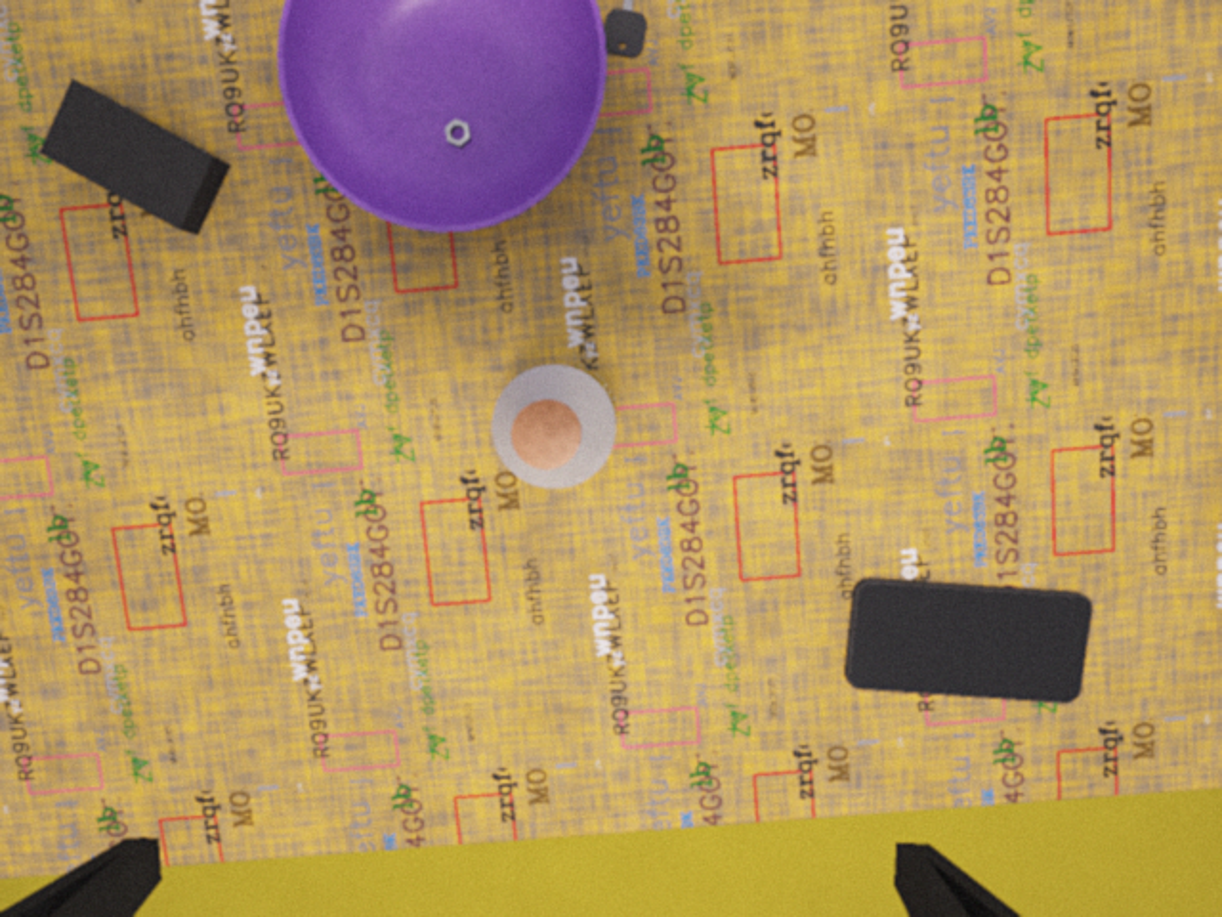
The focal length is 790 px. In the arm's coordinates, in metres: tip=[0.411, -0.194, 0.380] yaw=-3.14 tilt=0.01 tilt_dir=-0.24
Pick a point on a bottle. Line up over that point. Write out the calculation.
Bottle: at (554, 425)
Where the gripper would land: (599, 467)
Error right in the picture ~ -0.016 m
Error up in the picture ~ 0.036 m
Picture right, in the arm's axes = (cos(yaw), sin(yaw)) = (cos(-3.14), sin(-3.14)) = (-1.000, -0.002)
Picture up, in the arm's axes = (-sin(yaw), cos(yaw)) = (0.002, -1.000)
Move = error right * picture right + error up * picture up = -0.016 * (-1.000, -0.002) + 0.036 * (0.002, -1.000) = (0.016, -0.036) m
New position = tip + move = (0.411, -0.194) + (0.016, -0.036) = (0.427, -0.230) m
Length of the move = sqrt(0.016**2 + (-0.036)**2) = 0.039 m
Lined up before moving (within 0.02 m)? 0.039 >= 0.02, so no
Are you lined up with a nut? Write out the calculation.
Nut: at (459, 142)
Where the gripper would land: (599, 467)
Error right in the picture ~ -0.082 m
Error up in the picture ~ 0.186 m
Picture right, in the arm's axes = (cos(yaw), sin(yaw)) = (cos(-3.14), sin(-3.14)) = (-1.000, -0.002)
Picture up, in the arm's axes = (-sin(yaw), cos(yaw)) = (0.002, -1.000)
Move = error right * picture right + error up * picture up = -0.082 * (-1.000, -0.002) + 0.186 * (0.002, -1.000) = (0.082, -0.186) m
New position = tip + move = (0.411, -0.194) + (0.082, -0.186) = (0.493, -0.380) m
Length of the move = sqrt(0.082**2 + (-0.186)**2) = 0.203 m
Lined up (within 0.02 m)? 0.203 >= 0.02, so no
